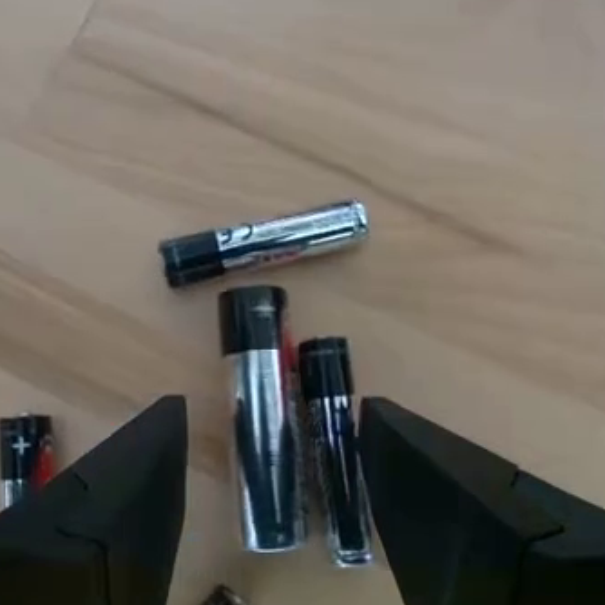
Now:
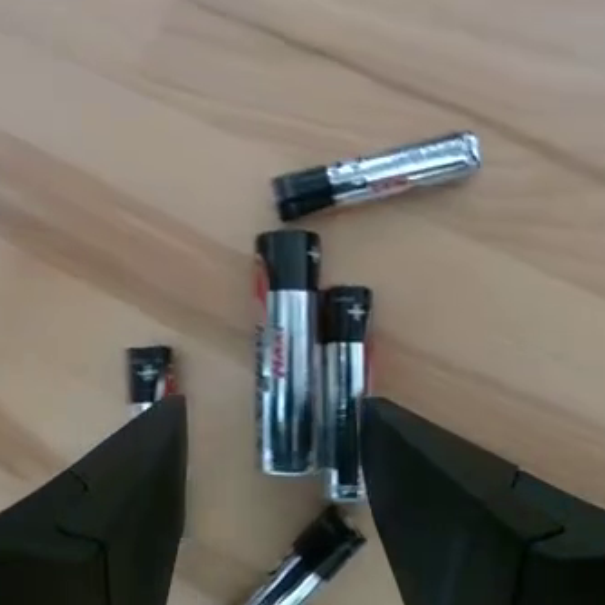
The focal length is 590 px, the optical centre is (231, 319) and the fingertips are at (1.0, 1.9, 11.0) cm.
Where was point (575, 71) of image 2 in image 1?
[455, 141]
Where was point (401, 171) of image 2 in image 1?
[292, 237]
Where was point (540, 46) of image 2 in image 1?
[423, 115]
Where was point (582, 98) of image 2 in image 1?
[463, 167]
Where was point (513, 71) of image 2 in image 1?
[398, 139]
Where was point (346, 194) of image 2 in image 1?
[236, 261]
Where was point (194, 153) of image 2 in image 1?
[82, 213]
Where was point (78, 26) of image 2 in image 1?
out of view
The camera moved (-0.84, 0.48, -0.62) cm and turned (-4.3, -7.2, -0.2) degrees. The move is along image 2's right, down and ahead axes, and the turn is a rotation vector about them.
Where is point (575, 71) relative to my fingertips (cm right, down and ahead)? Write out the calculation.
Same point in image 1: (455, 141)
Lens distortion: small, but the shift is too small to rely on once the turn is undone
Depth by eye ≈ 12.7 cm
Right of the camera = (x - centre x) × depth / focal length = (575 - 231) × 12.7 / 590 = 7.4 cm
Down from the camera = (y - centre y) × depth / focal length = (71 - 319) × 12.7 / 590 = -5.3 cm
From the fingertips = (right, down, depth) - fingertips = (7.4, -5.3, 12.7) - (1.0, 1.9, 11.0) = (6.4, -7.2, 1.7) cm
If I closed now, would that point be between the fingertips? no
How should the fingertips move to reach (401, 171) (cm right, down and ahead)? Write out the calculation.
Same point in image 1: (292, 237)
Lens distortion: small
With the camera's turn undone = (292, 237) rotated by (4.3, 7.2, 0.2) degrees = (370, 189)
Disparity in x = 370 - 401 = -31 px
Pixels from centre = 370 - 231 = 139 px
Depth = (focal length × move right - pixels from centre × move ahead) / disparity = (590 × (-0.84) - 139 × (-0.62)) / (-31) = (-495.6 - (-86.18)) / (-31) = -409.42 / (-31) = 13.2 cm
Right of the camera = (x - centre x) × depth / focal length = (401 - 231) × 13.2 / 590 = 3.8 cm
Down from the camera = (y - centre y) × depth / focal length = (171 - 319) × 13.2 / 590 = -3.3 cm
From the fingertips = (right, down, depth) - fingertips = (3.8, -3.3, 13.2) - (1.0, 1.9, 11.0) = (2.8, -5.2, 2.2) cm
If I closed now, would that point be between the fingertips? no
